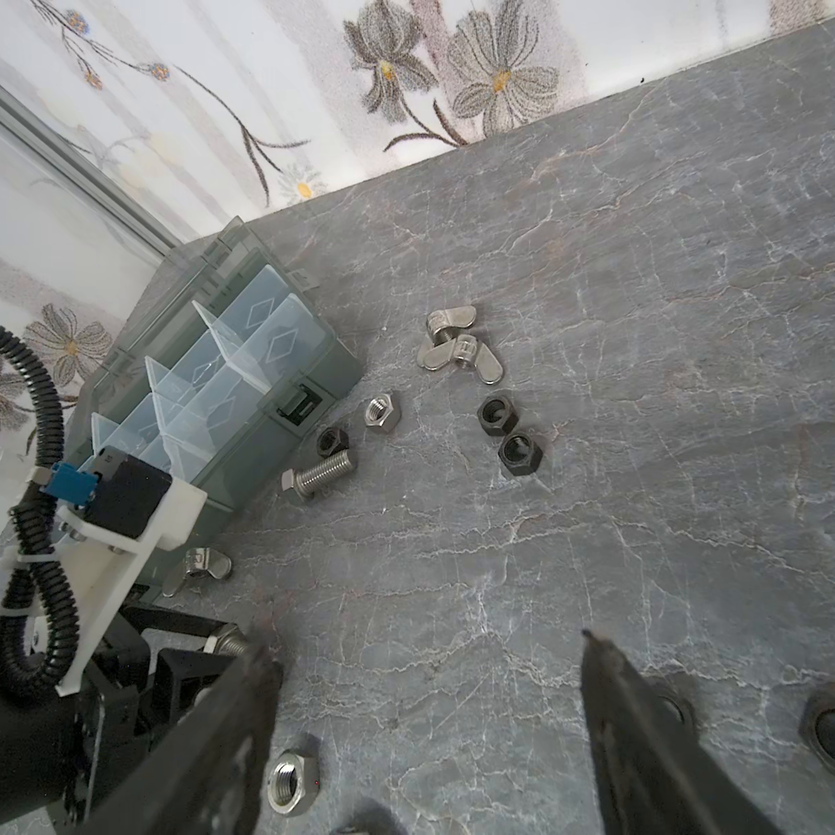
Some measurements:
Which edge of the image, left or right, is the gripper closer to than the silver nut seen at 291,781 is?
right

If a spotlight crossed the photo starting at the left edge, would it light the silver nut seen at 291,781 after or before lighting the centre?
before

